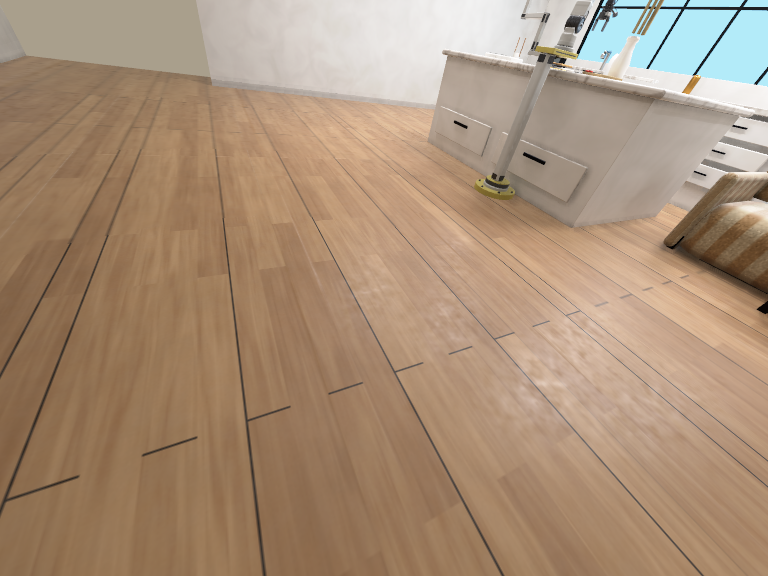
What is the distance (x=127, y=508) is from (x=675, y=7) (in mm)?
7160

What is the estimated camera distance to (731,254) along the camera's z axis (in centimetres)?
196.4

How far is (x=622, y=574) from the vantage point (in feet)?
2.264

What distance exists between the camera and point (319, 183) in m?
2.155

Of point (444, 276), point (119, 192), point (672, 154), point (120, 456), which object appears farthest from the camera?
point (672, 154)

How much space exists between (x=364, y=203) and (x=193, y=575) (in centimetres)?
187.2

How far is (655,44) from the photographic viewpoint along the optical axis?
4208 mm

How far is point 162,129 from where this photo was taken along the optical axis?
8.216 ft

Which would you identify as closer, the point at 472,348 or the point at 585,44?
the point at 472,348

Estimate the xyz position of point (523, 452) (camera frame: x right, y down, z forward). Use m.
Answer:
(0.425, 0.502, 0.874)

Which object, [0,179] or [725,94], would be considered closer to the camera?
[0,179]

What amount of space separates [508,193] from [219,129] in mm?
2768

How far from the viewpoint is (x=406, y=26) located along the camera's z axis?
475.9cm

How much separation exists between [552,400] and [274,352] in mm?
1005

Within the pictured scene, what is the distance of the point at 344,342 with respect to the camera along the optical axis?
108.0 cm

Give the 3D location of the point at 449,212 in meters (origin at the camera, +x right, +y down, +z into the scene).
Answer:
(0.486, -0.560, 2.125)

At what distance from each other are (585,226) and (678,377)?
4.850 ft

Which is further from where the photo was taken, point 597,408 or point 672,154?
point 672,154

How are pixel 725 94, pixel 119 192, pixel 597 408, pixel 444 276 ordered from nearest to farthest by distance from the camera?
pixel 597 408, pixel 444 276, pixel 119 192, pixel 725 94

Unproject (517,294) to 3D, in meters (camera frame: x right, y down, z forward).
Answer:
(0.691, 0.034, 1.483)

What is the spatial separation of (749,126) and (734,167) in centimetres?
34.9

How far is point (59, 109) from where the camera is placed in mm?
2481

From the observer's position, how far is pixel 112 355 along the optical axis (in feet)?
2.961
